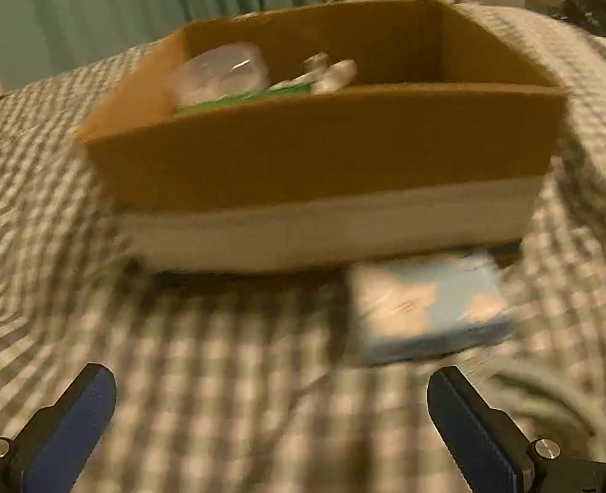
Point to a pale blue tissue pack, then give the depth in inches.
(427,313), 6.1 inches
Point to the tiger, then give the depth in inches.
tiger not visible
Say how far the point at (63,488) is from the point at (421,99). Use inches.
6.3 inches
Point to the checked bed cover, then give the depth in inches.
(223,485), 5.2 inches
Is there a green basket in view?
no
